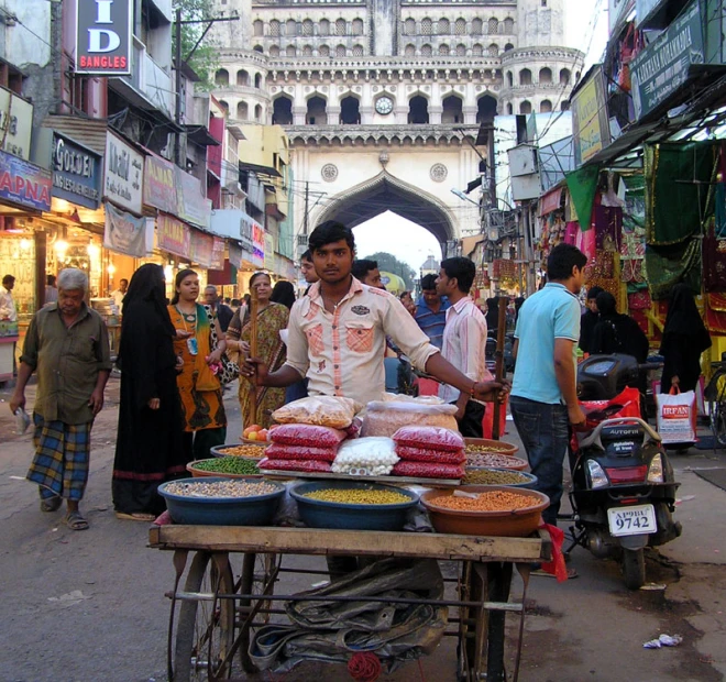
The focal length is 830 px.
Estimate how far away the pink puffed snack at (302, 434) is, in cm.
263.9
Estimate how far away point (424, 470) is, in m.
2.574
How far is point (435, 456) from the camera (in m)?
2.574
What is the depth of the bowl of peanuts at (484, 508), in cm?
237.5
